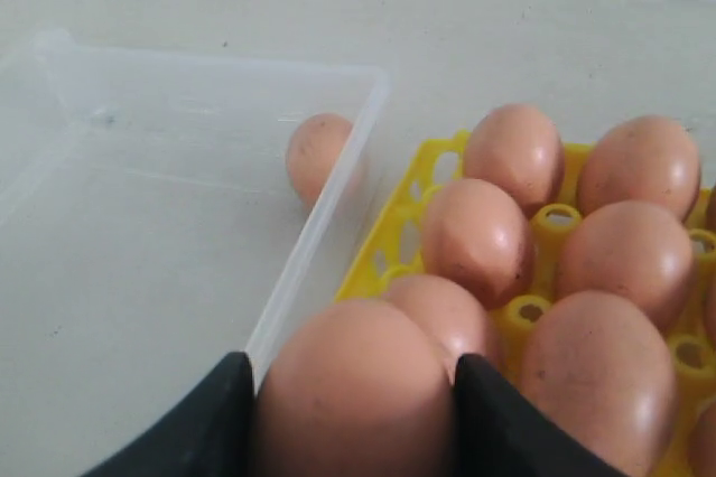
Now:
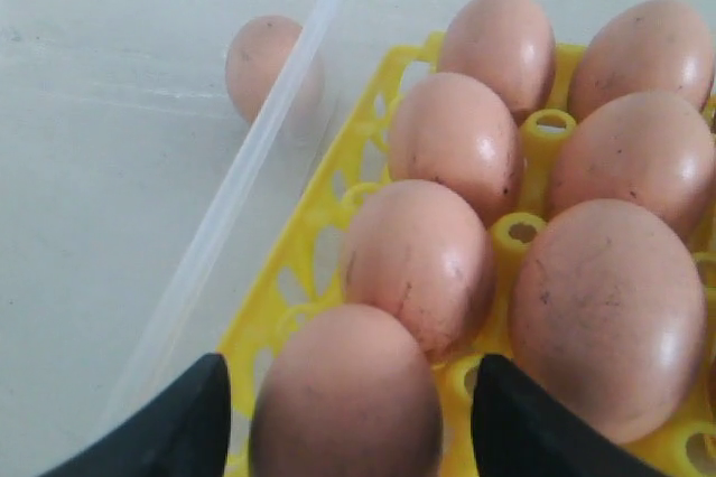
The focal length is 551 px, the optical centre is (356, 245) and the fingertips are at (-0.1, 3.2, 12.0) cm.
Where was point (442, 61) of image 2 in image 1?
[466, 160]
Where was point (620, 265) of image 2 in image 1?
[602, 351]
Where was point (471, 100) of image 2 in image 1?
[486, 202]
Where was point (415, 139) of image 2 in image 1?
[441, 232]
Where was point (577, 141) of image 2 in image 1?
[577, 239]
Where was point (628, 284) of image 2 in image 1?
[608, 367]
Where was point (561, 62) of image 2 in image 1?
[570, 161]
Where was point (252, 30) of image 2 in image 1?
[308, 129]
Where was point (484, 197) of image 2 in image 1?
[499, 281]
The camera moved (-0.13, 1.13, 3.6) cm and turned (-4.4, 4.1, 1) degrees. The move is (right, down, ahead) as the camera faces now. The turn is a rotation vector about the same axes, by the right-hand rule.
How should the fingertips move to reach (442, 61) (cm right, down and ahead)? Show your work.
Match in image 1: (466, 160)
Lens distortion: small
Corrected for the turn = (466, 160) rotated by (4.4, -4.1, -1) degrees = (425, 116)
Disparity in y = 116 - 61 = 55 px
Pixels from centre = 116 - 245 = -129 px
Depth = (focal length * move down - pixels from centre * move ahead) / disparity = (551 * 1.13 - (-129) * 3.6) / 55 = (622.63 - (-464.4)) / 55 = 1087.03 / 55 = 19.8 cm
Right of the camera = (x - centre x) * depth / focal length = (442 - 356) * 19.8 / 551 = 3.1 cm
Down from the camera = (y - centre y) * depth / focal length = (61 - 245) * 19.8 / 551 = -6.6 cm
Offset = (right, down, depth) - fingertips = (3.1, -6.6, 19.8) - (-0.1, 3.2, 12.0) = (3.2, -9.8, 7.8) cm
Between the fingers? no
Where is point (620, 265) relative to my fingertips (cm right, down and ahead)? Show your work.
Match in image 1: (602, 351)
Lens distortion: small
Corrected for the turn = (602, 351) rotated by (4.4, -4.1, -1) degrees = (555, 302)
Disparity in x = 555 - 620 = -65 px
Pixels from centre = 555 - 356 = 199 px
Depth = (focal length * move right - pixels from centre * move ahead) / disparity = (551 * (-0.13) - 199 * 3.6) / (-65) = (-71.63 - 716.4) / (-65) = -788.03 / (-65) = 12.1 cm
Right of the camera = (x - centre x) * depth / focal length = (620 - 356) * 12.1 / 551 = 5.8 cm
Down from the camera = (y - centre y) * depth / focal length = (265 - 245) * 12.1 / 551 = 0.4 cm
Offset = (right, down, depth) - fingertips = (5.8, 0.4, 12.1) - (-0.1, 3.2, 12.0) = (5.9, -2.8, 0.1) cm
Between the fingers? no
